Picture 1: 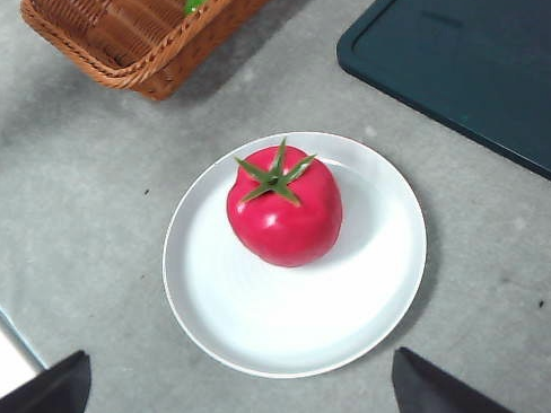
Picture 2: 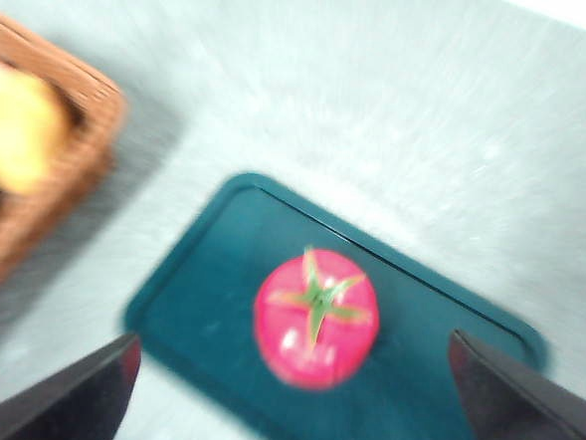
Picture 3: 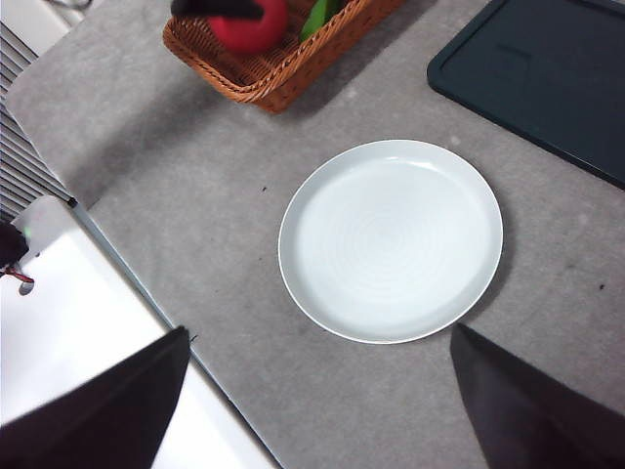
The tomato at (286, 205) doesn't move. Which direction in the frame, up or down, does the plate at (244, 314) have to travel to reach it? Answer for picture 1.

up

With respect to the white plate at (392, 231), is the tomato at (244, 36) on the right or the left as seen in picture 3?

left

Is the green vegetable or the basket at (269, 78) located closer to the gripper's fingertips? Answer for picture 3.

the basket

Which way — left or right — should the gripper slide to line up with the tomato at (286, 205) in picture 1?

right

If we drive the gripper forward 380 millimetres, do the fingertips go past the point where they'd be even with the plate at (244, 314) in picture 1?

yes

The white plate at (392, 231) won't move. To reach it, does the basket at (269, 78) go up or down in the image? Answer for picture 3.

down

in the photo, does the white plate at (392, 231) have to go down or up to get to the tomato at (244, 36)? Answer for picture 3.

up

